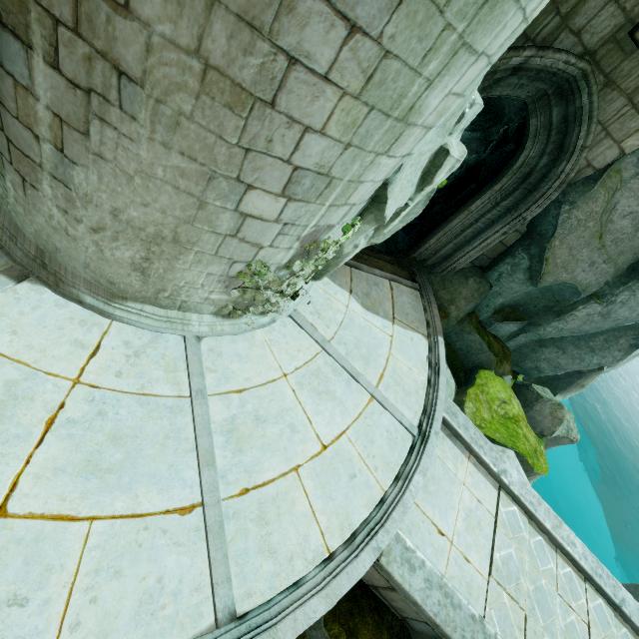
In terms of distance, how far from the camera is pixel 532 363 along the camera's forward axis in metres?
11.6

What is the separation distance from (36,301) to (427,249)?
30.8 ft

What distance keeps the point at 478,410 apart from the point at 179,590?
8.56m

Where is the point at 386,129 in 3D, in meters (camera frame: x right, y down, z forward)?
(0.67, -1.90, 3.20)

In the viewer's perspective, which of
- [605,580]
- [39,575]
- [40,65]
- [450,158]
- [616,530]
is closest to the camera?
[40,65]

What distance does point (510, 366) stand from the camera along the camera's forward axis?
10.8m

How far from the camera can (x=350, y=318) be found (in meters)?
7.54

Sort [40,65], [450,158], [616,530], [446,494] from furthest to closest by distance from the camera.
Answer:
[616,530], [446,494], [450,158], [40,65]

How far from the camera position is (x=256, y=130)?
2807 millimetres

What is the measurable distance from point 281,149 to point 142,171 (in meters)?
1.37

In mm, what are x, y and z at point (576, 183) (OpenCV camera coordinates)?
(5963, -3161, 7410)

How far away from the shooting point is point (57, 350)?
13.4ft

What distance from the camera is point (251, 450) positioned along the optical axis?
4793 mm

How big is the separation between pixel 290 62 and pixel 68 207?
2956 mm

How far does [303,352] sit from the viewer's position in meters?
6.24

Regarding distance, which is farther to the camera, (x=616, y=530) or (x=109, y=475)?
(x=616, y=530)

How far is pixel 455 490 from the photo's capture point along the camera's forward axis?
6.79m

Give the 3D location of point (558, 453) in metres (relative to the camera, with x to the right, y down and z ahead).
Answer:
(16.62, 9.33, 22.20)

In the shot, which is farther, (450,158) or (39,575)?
(450,158)

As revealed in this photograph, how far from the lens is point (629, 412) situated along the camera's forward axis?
55.7 m

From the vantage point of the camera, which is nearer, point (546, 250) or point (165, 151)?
point (165, 151)

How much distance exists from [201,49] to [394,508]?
643 cm

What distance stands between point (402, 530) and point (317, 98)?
21.3 ft
